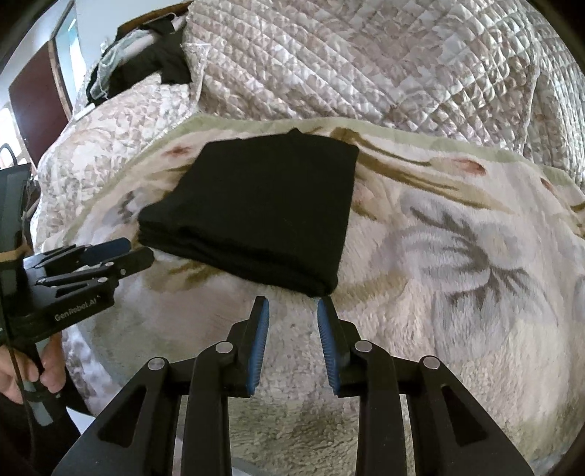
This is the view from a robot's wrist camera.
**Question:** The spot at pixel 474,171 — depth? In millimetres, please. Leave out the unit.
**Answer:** 237

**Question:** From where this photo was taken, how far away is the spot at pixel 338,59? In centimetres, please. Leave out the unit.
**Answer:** 34.9

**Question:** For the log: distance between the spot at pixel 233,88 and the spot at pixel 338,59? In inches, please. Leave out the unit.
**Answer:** 10.0

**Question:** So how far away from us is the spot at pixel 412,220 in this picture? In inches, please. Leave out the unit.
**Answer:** 7.4

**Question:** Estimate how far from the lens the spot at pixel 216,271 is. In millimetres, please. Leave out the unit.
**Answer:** 171

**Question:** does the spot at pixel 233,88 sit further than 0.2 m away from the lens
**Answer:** Yes.

